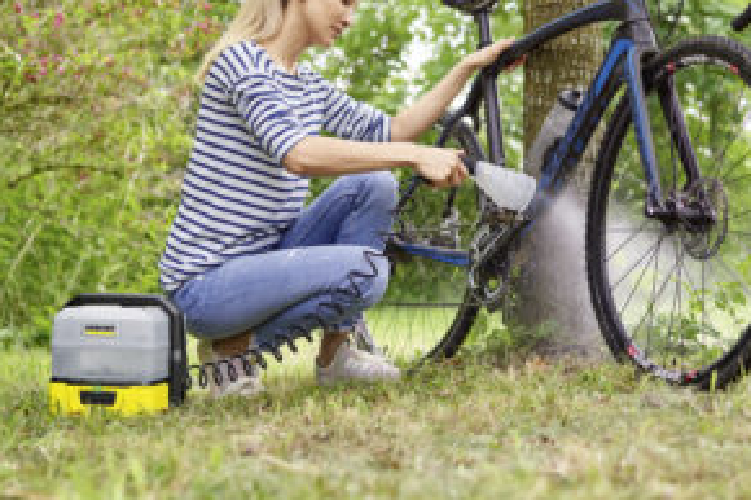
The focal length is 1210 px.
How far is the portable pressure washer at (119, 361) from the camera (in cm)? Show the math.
Edge pixels: (49, 355), (188, 356)
Actual size ≈ 29.0 cm
Size in the image = sqrt((188 - 49)^2 + (356 - 355)^2) = 139 px
Distance = focal length * actual size / size in the image = 1210 * 29.0 / 139 = 252.4 cm
